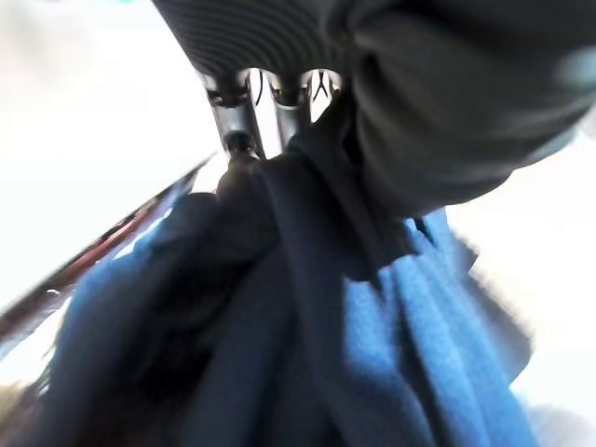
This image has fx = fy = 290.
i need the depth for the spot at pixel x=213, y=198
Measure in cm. From where the picture was taken, the spot at pixel x=213, y=198 is about 7.5 centimetres away.
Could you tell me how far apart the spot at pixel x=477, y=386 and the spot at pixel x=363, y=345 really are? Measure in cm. The distance from the spot at pixel x=477, y=386 to the spot at pixel x=363, y=345 is 2.6 centimetres.
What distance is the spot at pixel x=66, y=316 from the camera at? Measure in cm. The spot at pixel x=66, y=316 sits 6.4 centimetres from the camera.
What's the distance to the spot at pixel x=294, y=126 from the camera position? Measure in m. The spot at pixel x=294, y=126 appears at a camera distance of 0.113 metres.
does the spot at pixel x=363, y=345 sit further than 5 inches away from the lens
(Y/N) N
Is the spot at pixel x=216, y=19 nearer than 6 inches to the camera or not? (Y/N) Y
